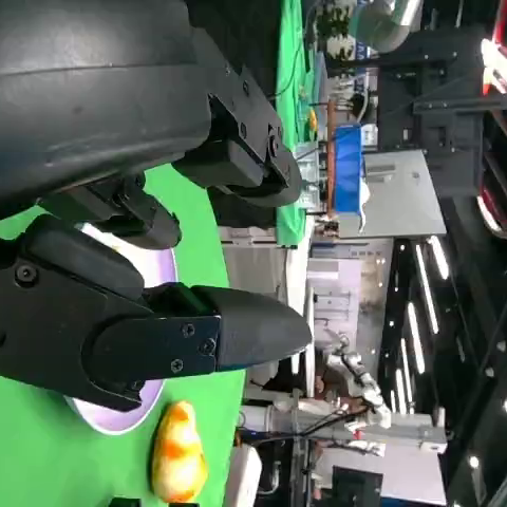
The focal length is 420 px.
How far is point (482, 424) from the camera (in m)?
4.404
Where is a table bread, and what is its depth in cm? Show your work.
Pixel: (177, 450)
Edge pixels: (152, 452), (204, 452)
Apparent size = 204 - 152 = 52 px
Physical size: about 5.6 cm
Depth = focal length * physical size / apparent size = 420 * 5.6 / 52 = 45.2 cm
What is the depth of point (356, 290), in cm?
600.6
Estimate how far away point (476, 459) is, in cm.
442.0
